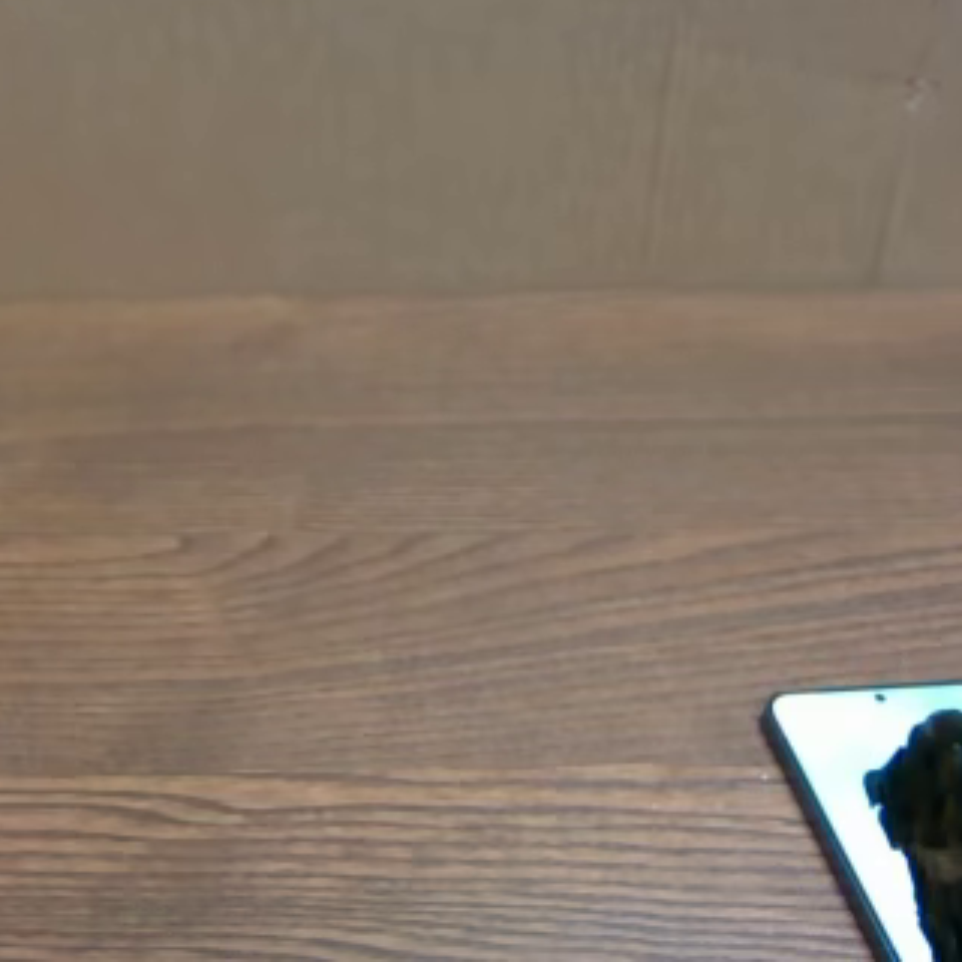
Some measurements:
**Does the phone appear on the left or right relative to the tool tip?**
Right.

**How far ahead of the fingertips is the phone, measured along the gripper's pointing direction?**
161 millimeters.

